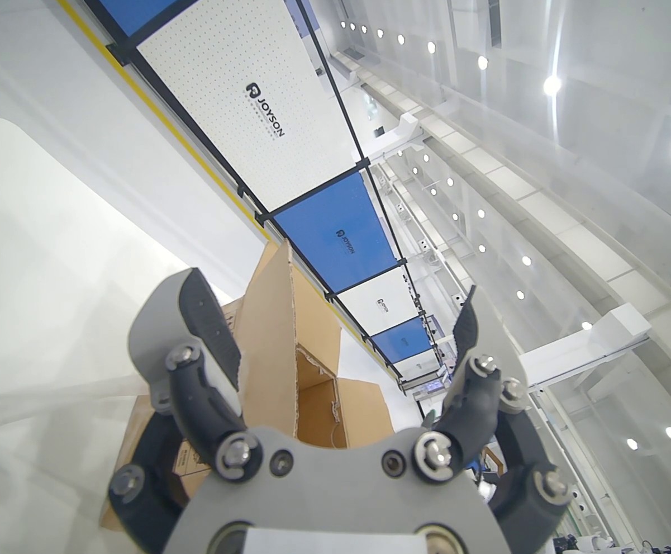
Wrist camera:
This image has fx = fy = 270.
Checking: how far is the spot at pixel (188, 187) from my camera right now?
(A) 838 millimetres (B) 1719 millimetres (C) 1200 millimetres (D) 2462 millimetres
B
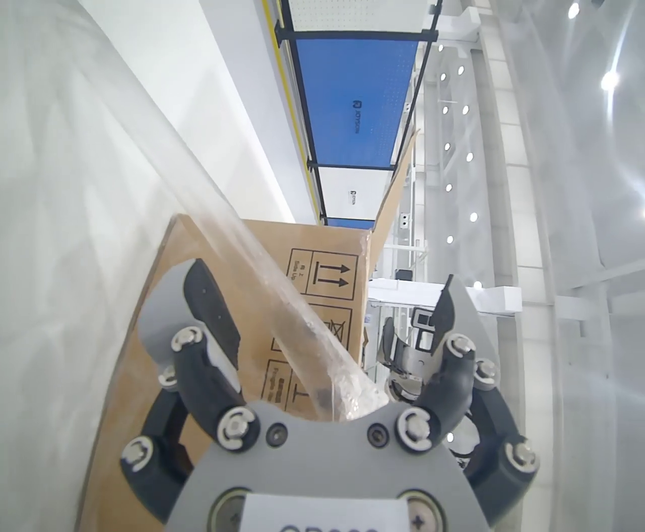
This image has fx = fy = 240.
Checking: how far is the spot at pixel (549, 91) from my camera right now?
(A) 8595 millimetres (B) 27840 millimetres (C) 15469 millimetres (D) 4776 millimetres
D
